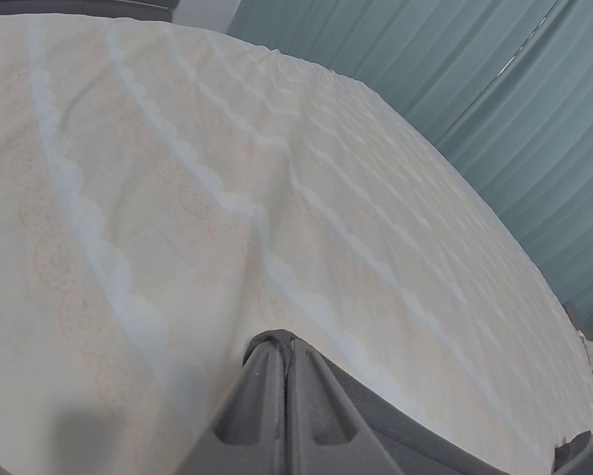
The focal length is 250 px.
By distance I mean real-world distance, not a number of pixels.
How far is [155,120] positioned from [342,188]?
0.558 ft

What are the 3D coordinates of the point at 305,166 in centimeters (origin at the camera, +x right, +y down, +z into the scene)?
(0.8, -6.3, 22.1)

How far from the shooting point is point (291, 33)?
1.343 metres

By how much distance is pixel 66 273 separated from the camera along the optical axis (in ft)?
0.251

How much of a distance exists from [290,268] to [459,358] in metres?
0.163

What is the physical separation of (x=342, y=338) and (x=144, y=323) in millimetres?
96

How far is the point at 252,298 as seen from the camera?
0.118 m

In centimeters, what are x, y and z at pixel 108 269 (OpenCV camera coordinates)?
(-7.7, 1.5, 8.8)

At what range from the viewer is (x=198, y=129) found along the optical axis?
0.175 m

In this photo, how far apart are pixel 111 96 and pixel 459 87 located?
4.676 ft

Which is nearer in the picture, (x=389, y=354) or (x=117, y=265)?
(x=117, y=265)

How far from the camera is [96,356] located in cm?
6.9

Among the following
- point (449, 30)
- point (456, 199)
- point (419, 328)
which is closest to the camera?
point (419, 328)

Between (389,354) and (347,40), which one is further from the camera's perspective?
(347,40)

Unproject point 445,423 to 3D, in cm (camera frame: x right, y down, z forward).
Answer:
(9.6, 12.1, 12.9)

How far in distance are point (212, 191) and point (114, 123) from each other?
8.5 centimetres

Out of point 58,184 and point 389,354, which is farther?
point 389,354

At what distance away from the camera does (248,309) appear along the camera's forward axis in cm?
11.3

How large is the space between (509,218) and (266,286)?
1494 mm

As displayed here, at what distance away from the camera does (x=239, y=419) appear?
0.057m

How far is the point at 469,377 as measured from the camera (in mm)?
169

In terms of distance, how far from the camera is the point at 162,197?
123 mm

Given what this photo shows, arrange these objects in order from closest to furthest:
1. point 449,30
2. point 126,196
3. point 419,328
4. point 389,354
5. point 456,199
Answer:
point 126,196 → point 389,354 → point 419,328 → point 456,199 → point 449,30
